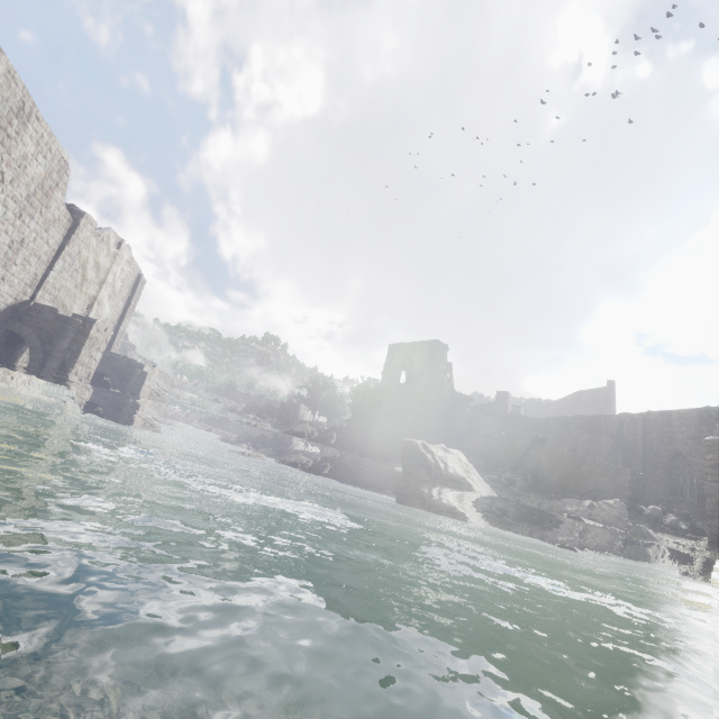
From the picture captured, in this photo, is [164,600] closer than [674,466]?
Yes

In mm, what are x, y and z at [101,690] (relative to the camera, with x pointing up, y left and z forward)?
(-2031, 1583, 2207)

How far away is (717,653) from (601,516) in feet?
25.5

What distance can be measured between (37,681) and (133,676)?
1.75 ft

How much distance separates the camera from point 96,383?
25.5m

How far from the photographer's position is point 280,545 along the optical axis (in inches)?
254

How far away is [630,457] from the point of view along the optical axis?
26.0m

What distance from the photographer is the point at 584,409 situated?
62375 mm

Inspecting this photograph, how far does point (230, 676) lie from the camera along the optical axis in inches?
108

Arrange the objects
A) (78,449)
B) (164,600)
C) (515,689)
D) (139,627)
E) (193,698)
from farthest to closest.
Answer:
(78,449) → (515,689) → (164,600) → (139,627) → (193,698)

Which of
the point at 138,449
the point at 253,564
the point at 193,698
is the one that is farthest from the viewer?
the point at 138,449

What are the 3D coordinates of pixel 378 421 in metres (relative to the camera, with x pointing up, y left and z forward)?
(-5.95, -1.77, 34.31)

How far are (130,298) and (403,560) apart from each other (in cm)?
2791

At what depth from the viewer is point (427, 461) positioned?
14.0 metres

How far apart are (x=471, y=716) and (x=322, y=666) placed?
143 cm

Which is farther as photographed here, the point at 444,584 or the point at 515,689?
the point at 444,584

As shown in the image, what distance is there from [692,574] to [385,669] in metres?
11.9

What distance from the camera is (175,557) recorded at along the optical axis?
4.50 m

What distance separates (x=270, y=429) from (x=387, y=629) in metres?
33.9

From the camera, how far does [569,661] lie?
536cm

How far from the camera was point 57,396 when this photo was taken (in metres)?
8.61

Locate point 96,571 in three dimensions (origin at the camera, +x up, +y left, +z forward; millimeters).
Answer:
(-2089, 2599, 3547)

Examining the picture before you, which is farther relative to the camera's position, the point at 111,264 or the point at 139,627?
the point at 111,264
